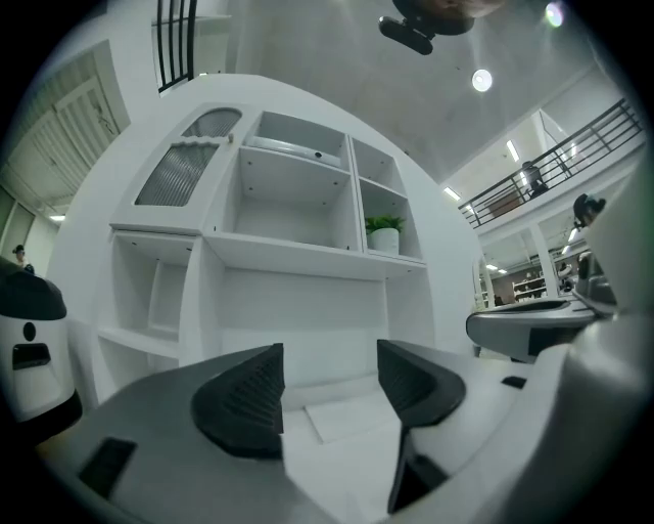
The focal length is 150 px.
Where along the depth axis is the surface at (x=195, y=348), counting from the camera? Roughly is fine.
241 millimeters.
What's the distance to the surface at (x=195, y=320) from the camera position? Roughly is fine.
255 millimeters.
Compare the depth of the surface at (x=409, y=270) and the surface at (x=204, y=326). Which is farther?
The surface at (x=409, y=270).
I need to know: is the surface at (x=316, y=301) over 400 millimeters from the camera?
Yep.
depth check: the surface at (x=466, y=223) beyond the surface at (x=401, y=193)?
Yep.
